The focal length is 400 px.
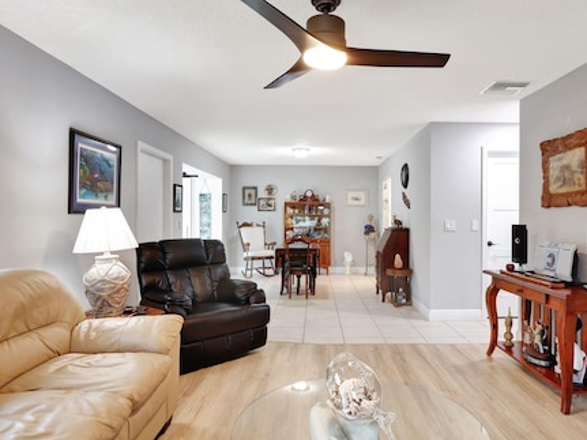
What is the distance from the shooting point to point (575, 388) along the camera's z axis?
2439 mm

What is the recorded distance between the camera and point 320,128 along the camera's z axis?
16.3ft

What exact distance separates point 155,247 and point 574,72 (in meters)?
3.80

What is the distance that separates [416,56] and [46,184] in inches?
102

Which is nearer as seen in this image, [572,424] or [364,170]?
[572,424]

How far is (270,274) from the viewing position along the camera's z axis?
812 cm

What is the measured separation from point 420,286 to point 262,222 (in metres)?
4.45

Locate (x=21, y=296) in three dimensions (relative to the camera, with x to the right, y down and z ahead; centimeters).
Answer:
(-140, 39, 217)

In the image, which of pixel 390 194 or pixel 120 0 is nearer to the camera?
pixel 120 0

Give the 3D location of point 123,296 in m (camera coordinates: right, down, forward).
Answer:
(-1.19, 0.54, 2.92)

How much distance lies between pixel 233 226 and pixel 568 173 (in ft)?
22.1

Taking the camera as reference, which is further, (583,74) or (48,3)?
(583,74)

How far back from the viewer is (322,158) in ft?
25.0

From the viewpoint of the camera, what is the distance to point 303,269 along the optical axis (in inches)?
234

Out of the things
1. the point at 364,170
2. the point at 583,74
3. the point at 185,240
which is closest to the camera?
the point at 583,74

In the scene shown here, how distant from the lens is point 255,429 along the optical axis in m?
1.62

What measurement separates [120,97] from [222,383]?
2.75 metres

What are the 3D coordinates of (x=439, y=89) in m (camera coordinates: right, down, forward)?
(1.26, -1.13, 3.31)

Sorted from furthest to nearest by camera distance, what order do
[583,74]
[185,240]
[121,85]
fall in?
[185,240] > [121,85] > [583,74]

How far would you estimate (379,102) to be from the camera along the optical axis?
12.3ft

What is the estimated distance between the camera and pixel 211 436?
2275 mm

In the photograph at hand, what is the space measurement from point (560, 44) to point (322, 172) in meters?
6.31

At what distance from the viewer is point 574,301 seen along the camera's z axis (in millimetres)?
2353
